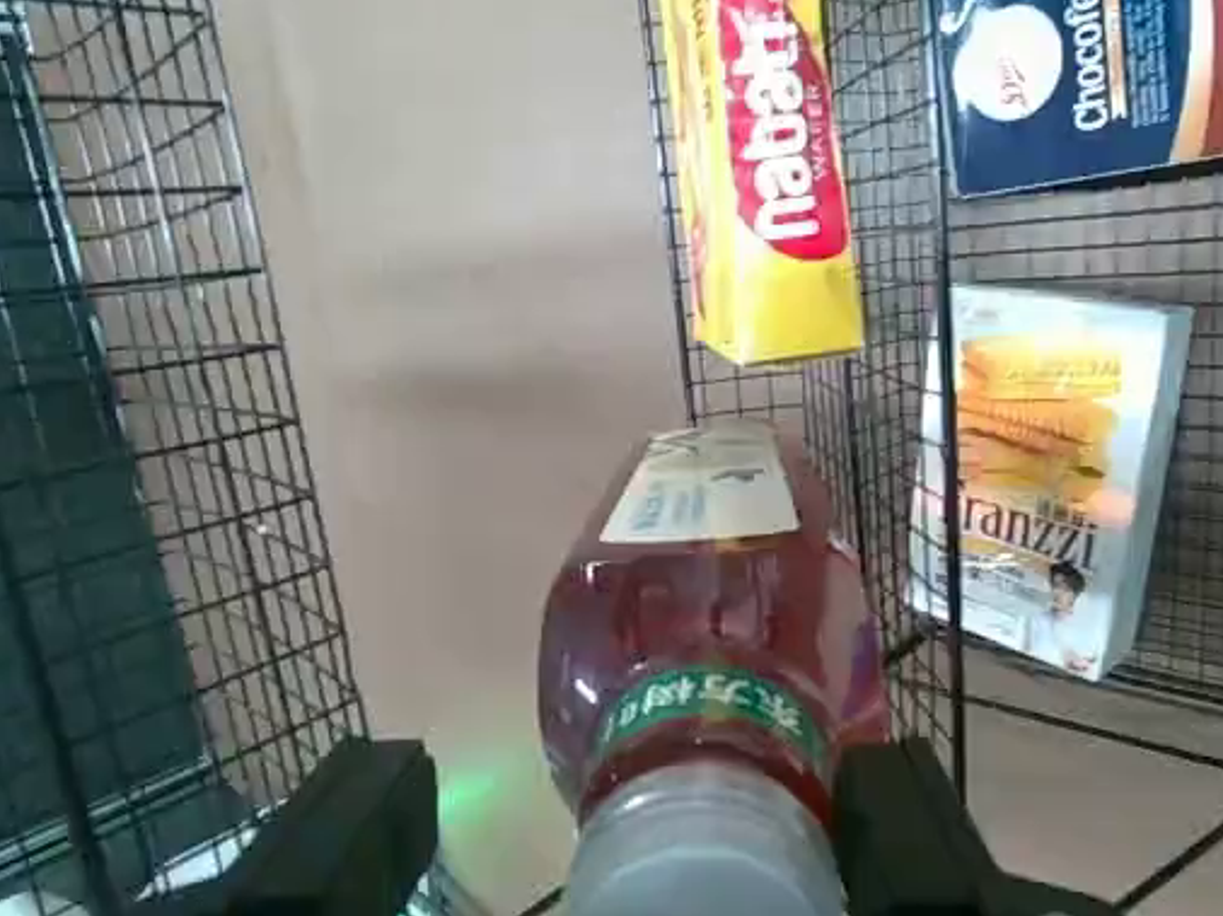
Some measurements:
What's the real length of the Franzzi packet at [1050, 482], longest dimension? I need it in cm. Answer: Somewhere around 15.6 centimetres.
How wide must the gripper open to fit around the Franzzi packet at [1050, 482]? I need it in cm. Answer: My estimate is 10.1 centimetres.
Range to the Franzzi packet at [1050, 482]? I need it in cm. Answer: I'd say 38.8 centimetres.
For this image, determine the depth of the yellow-and-red packet at [762, 119]. I need it in cm. Answer: It's roughly 24.0 centimetres from the lens.
